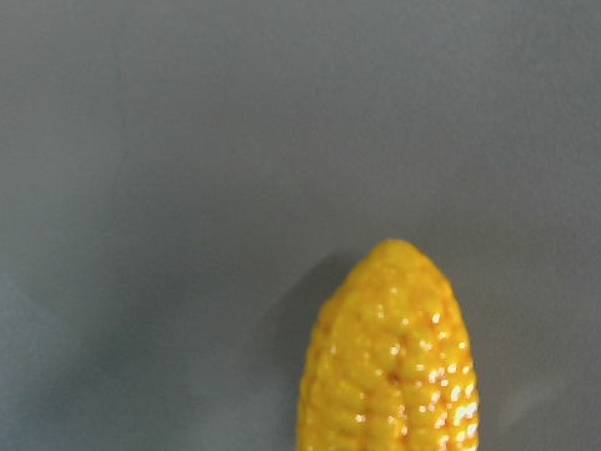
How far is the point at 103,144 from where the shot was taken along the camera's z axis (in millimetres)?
146

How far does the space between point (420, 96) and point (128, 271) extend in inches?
3.44

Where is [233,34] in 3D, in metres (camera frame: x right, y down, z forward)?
(-0.015, -0.044, 0.133)

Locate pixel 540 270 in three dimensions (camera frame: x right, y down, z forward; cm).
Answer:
(5.8, 1.1, 13.6)

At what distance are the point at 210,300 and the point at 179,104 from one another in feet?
0.17

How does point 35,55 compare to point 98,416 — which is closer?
point 35,55

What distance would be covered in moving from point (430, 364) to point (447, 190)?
4.2cm

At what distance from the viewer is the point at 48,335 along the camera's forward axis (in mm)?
165

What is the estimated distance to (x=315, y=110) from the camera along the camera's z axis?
13.5 centimetres

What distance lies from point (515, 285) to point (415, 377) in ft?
0.13

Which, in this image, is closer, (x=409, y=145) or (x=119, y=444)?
(x=409, y=145)

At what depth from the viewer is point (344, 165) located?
137mm

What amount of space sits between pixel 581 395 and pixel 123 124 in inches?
5.27

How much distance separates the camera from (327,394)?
12.2 centimetres

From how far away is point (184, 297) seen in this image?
154 millimetres

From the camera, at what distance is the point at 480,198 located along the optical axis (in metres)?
0.13

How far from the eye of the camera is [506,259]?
0.14 metres

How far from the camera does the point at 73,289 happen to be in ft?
0.52

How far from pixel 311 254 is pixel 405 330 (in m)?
0.04

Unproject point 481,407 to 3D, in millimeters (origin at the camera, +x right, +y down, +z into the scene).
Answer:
(48, 48, 149)

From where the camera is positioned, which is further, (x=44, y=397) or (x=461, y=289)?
(x=44, y=397)
